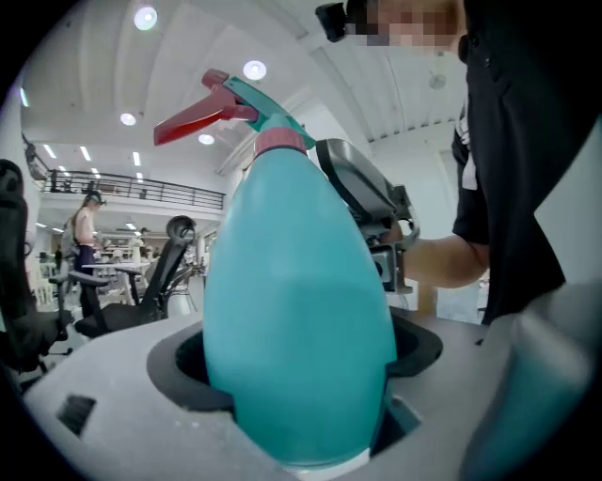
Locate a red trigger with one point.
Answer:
(226, 103)

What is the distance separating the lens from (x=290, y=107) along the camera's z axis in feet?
5.147
